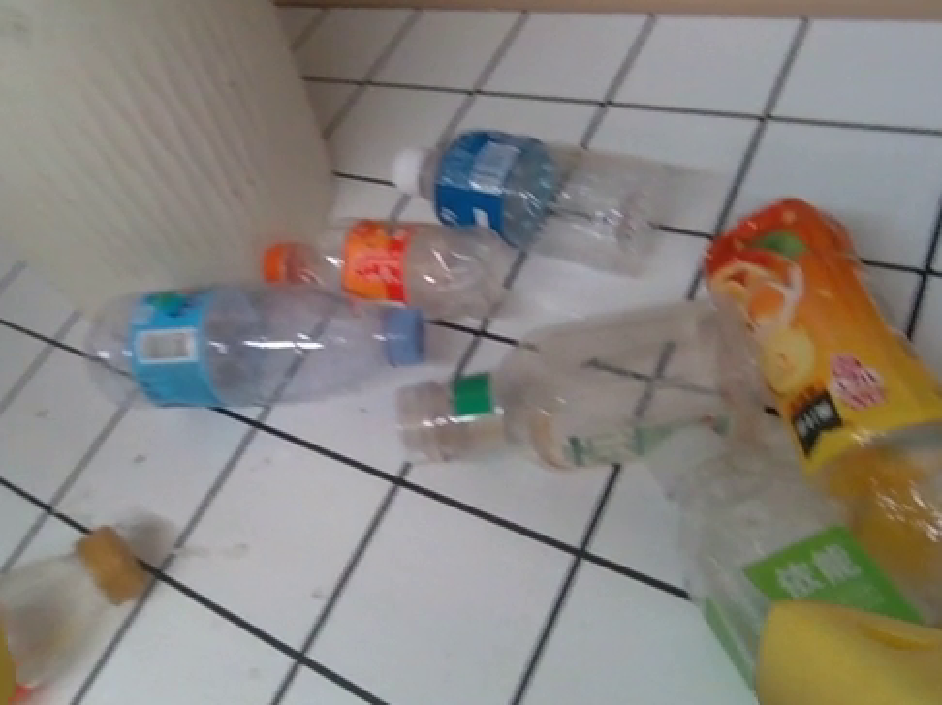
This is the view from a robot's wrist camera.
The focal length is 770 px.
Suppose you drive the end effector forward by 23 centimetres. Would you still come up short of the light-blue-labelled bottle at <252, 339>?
yes
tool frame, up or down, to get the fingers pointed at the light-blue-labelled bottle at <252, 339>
down
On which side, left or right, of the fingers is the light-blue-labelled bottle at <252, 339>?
left
